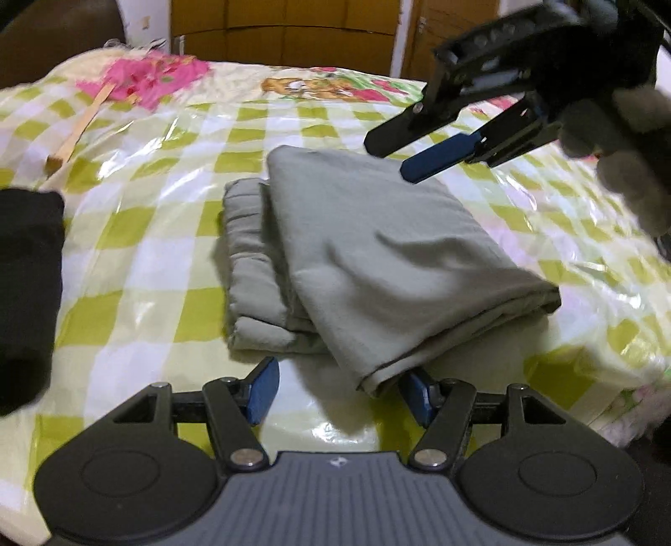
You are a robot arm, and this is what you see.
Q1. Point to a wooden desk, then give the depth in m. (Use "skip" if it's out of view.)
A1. skip

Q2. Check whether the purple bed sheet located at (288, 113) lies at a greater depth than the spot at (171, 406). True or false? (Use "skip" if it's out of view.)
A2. skip

